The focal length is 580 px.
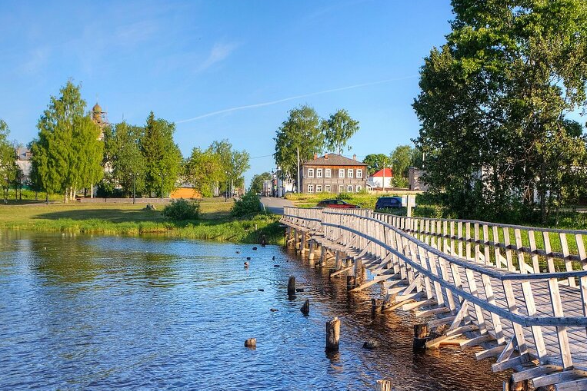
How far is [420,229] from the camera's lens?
101 ft

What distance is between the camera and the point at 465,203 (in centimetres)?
3848

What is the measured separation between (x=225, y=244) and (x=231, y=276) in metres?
19.4

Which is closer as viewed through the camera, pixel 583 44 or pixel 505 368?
pixel 505 368

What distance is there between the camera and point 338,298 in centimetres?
2443

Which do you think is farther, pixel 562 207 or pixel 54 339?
pixel 562 207

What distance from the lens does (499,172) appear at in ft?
123

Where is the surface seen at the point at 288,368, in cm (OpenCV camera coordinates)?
(-13, 451, 1485)

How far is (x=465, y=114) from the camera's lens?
124 ft

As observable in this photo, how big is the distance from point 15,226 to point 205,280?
145ft

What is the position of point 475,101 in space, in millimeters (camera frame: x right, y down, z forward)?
(11691, -6075, 37880)

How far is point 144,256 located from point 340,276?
16.4m

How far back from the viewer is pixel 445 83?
38.9 meters

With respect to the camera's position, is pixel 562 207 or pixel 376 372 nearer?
pixel 376 372

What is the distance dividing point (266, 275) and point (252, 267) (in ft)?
11.2

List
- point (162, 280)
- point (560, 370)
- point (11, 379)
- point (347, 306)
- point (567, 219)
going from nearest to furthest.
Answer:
point (560, 370) → point (11, 379) → point (347, 306) → point (162, 280) → point (567, 219)

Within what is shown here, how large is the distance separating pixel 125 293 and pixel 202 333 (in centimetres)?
867

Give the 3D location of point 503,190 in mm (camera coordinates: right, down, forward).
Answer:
(13509, -265, 37671)

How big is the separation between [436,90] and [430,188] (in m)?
6.90

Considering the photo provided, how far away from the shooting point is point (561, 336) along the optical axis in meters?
9.22

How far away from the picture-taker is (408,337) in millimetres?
17337

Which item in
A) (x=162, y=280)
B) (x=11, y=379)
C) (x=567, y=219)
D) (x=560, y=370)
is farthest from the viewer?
(x=567, y=219)

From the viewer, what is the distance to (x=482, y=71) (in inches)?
1493
